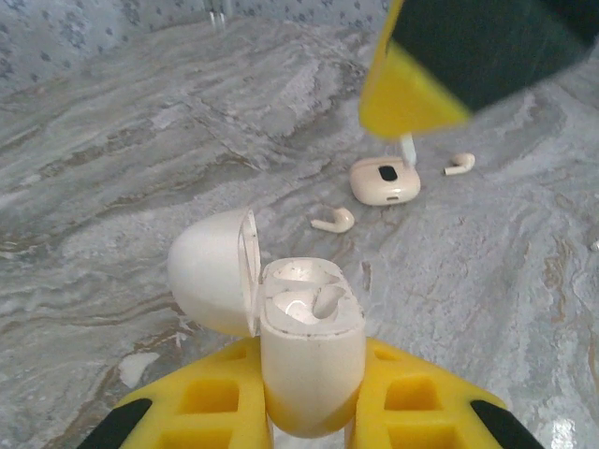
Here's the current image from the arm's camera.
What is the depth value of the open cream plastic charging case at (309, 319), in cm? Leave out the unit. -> 7.1
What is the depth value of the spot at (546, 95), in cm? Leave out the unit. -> 41.3
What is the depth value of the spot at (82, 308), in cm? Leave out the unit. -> 23.2
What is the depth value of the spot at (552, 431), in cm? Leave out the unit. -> 17.4
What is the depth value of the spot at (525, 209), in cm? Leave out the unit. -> 28.3
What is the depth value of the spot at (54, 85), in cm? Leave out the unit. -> 47.7
